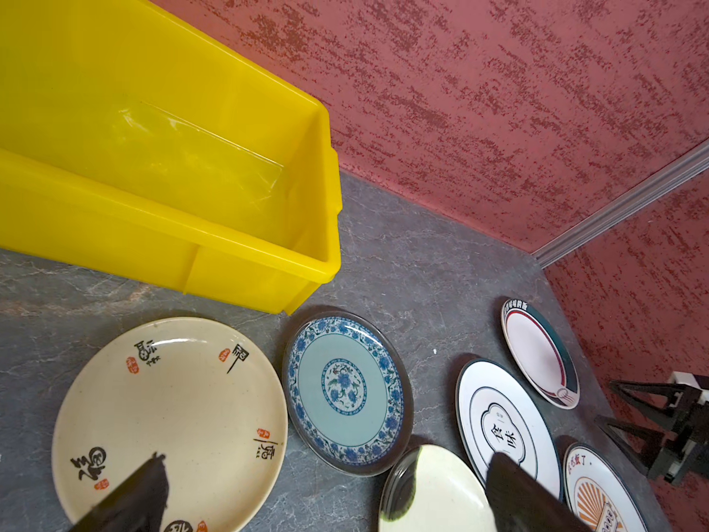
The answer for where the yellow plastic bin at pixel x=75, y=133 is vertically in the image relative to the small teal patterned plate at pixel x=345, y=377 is up.
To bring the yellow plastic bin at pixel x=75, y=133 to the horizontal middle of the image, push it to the right.
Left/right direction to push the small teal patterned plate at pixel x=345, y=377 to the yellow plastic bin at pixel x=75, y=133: left.
